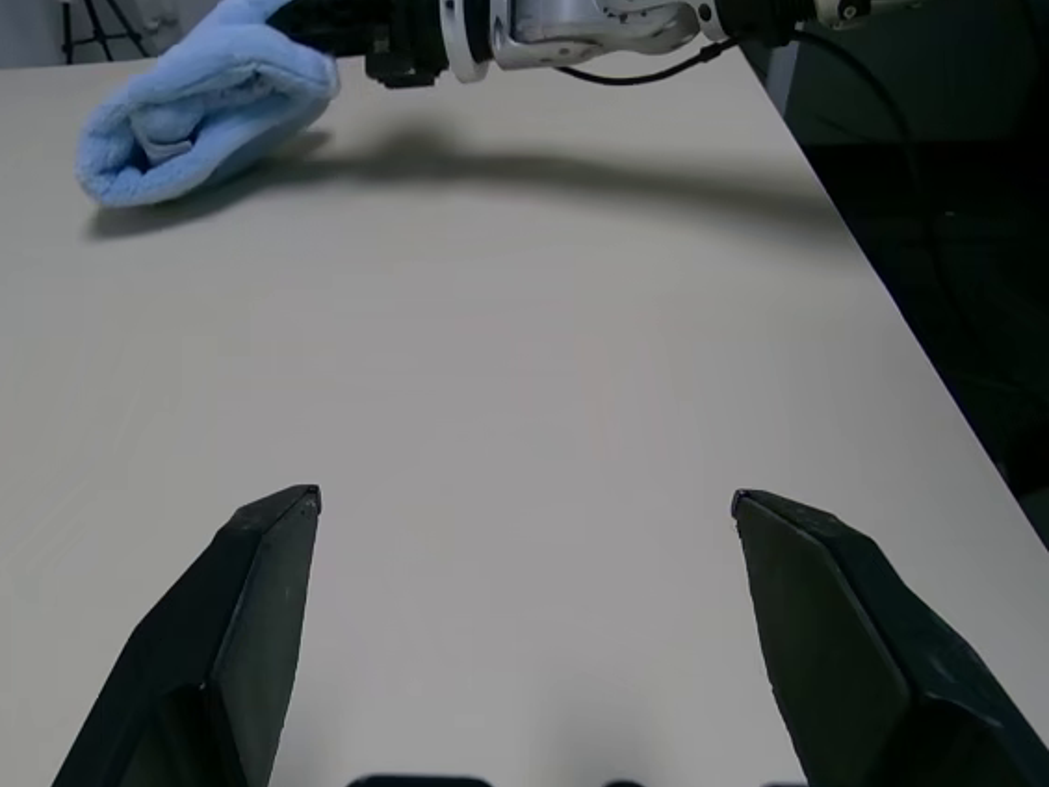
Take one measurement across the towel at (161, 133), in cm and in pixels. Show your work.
Physical size ≈ 15.0 cm
Edges: (84, 186), (294, 43)
Size in the image = √((294 − 84)² + (186 − 43)²) = 254 px
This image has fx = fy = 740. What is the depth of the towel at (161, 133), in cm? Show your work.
Distance from the camera = focal length × physical size / size in the image = 740 × 15.0 / 254 = 43.7 cm
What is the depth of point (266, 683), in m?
0.092
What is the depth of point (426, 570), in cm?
24.1
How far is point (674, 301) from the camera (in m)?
0.352
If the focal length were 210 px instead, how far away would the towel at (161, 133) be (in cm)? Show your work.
Distance from the camera = focal length × physical size / size in the image = 210 × 15.0 / 254 = 12.4 cm
